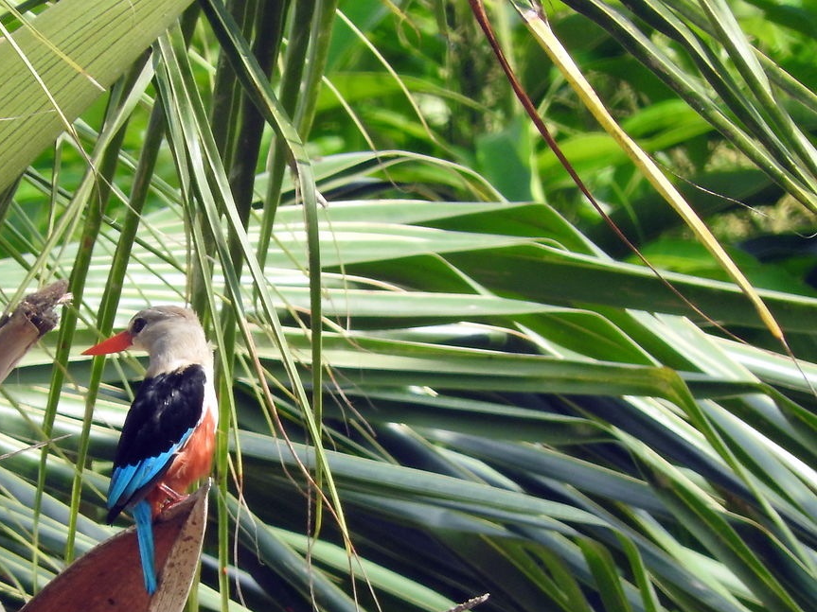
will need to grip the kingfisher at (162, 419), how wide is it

About 5.7 cm

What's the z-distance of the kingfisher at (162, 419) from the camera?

About 95.4 cm

